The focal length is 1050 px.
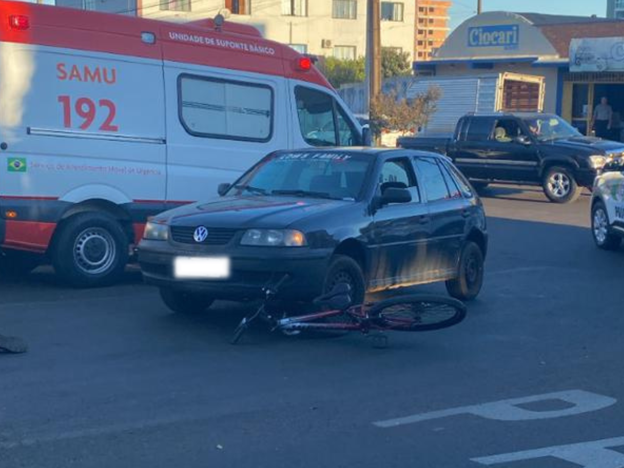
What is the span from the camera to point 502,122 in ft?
75.3

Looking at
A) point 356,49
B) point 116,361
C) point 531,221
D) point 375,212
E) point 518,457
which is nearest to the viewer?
point 518,457

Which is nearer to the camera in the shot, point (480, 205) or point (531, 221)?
point (480, 205)

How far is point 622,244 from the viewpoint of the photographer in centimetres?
1576

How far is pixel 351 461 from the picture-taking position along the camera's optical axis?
5.40 meters

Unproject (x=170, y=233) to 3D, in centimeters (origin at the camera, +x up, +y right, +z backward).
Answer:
(0, -116, -863)

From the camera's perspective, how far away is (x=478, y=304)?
10.6 metres

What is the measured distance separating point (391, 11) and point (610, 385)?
221ft

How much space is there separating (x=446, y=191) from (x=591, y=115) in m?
25.4

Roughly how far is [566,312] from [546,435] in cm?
441

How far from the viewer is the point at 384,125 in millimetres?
31239

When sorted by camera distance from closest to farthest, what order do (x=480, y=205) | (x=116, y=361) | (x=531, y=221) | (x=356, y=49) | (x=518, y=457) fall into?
(x=518, y=457)
(x=116, y=361)
(x=480, y=205)
(x=531, y=221)
(x=356, y=49)

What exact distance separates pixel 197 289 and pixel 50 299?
8.05ft

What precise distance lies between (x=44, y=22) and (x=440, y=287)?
5030 millimetres

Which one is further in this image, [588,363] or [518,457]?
[588,363]

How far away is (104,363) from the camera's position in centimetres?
744

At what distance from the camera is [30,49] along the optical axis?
1023 centimetres

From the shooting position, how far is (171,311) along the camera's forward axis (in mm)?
9499

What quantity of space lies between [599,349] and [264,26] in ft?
184

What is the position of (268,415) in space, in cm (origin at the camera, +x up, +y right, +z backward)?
(-107, -26, -624)

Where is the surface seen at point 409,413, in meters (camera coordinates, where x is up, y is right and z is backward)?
(-1.09, 0.59, -6.38)

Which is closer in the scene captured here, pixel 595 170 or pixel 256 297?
pixel 256 297

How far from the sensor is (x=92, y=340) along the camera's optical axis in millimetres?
8221
